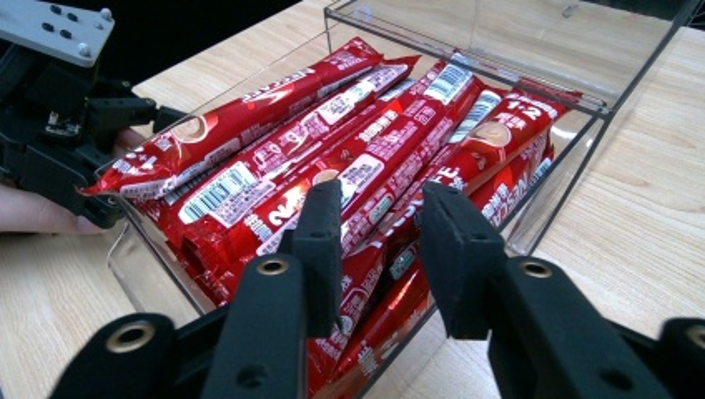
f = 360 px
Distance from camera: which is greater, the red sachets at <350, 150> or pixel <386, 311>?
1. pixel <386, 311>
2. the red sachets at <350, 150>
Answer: 2.
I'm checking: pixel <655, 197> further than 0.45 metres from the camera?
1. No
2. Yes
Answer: 1.
